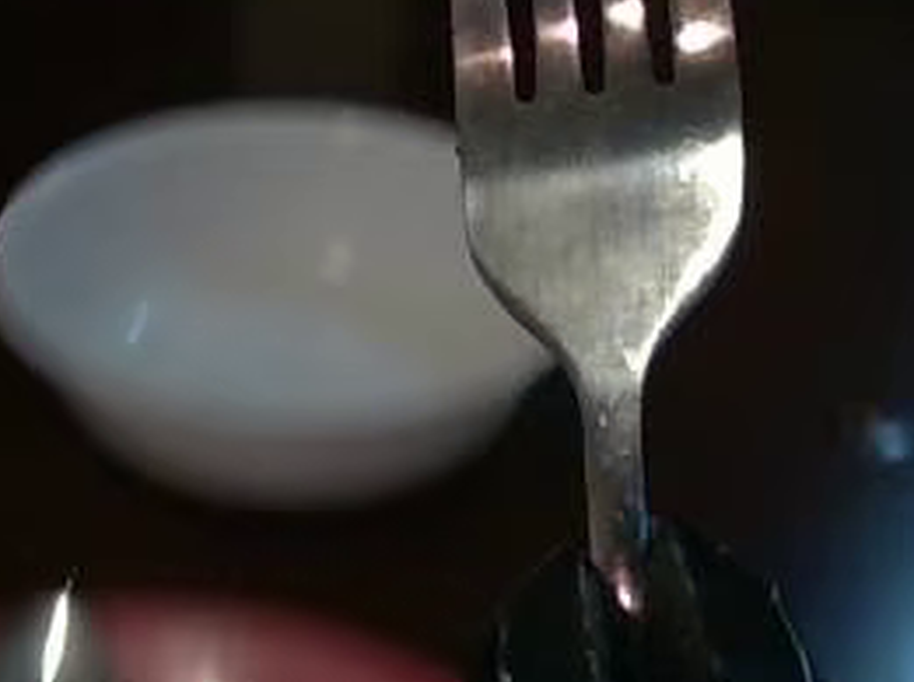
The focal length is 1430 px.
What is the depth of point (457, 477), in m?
0.336
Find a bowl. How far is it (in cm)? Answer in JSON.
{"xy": [239, 285], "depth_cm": 38.4}
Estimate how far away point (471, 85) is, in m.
0.124
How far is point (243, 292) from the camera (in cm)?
38.4
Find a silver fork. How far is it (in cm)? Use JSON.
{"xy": [604, 190], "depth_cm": 12.0}
